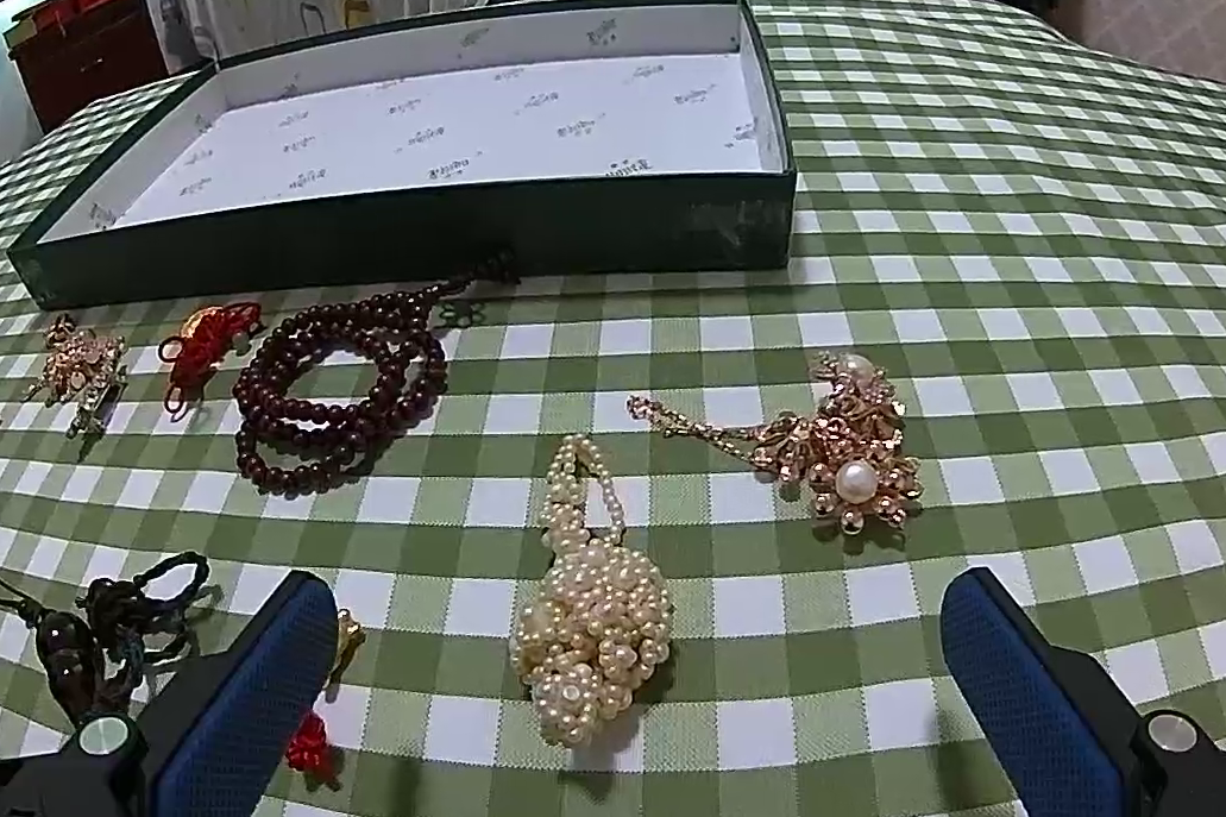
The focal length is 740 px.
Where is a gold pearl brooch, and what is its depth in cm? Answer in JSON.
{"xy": [591, 634], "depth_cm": 12.9}
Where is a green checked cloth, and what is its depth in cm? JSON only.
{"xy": [1212, 408], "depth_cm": 17.3}
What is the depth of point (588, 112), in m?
0.323
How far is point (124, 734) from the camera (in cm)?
6.0
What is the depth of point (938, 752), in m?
0.119
